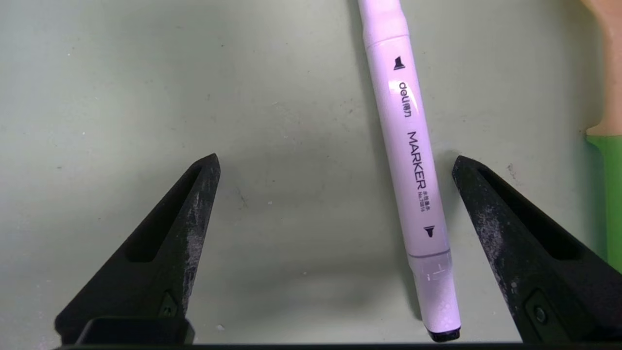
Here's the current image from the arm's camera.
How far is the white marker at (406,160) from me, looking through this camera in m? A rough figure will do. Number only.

0.11

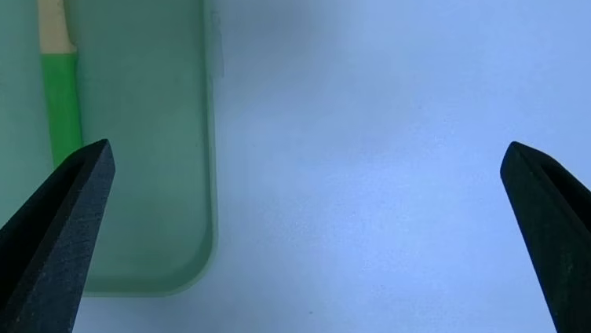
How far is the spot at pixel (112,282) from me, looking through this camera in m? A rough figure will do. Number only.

0.27

